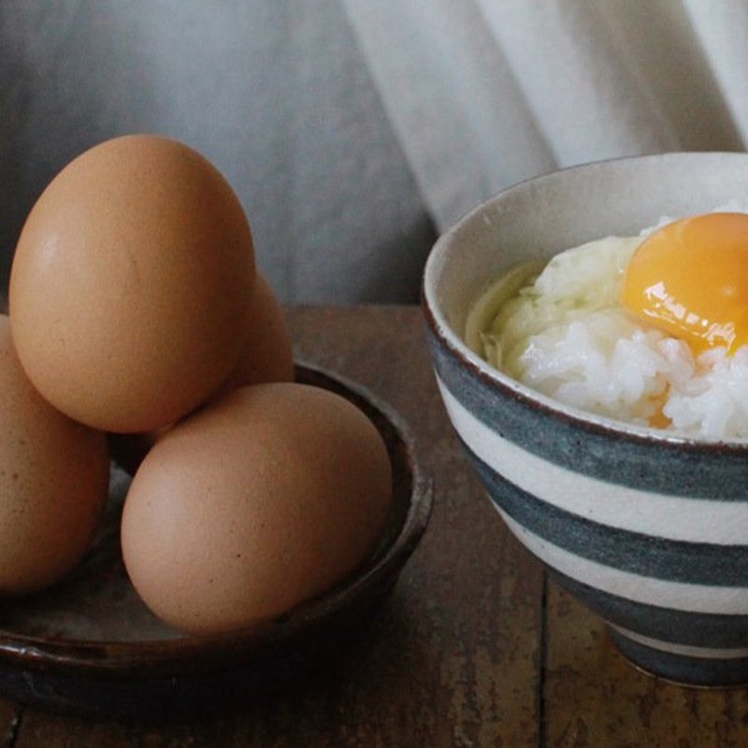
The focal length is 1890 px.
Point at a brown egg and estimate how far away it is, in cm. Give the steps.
Pixel: (133, 283)
Opposite edges: (107, 429), (158, 137)
Apparent size = √((158 − 107)² + (429 − 137)²) = 296 px
Actual size ≈ 5.6 cm
Distance from the camera = focal length × actual size / apparent size = 1890 × 5.6 / 296 = 35.8 cm
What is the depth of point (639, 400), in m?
0.338
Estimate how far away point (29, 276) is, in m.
0.359
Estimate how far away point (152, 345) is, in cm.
35.5
